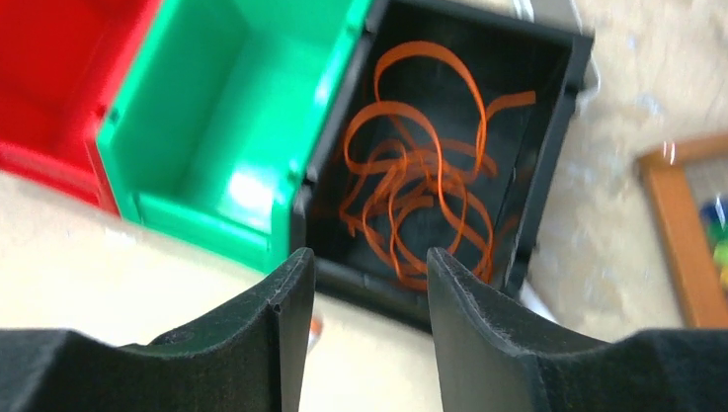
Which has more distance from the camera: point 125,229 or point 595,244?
point 125,229
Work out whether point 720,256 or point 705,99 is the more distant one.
point 705,99
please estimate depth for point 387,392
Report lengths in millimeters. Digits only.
272
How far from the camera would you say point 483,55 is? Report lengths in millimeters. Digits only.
256
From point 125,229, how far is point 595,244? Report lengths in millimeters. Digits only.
328
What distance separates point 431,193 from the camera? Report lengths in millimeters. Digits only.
289
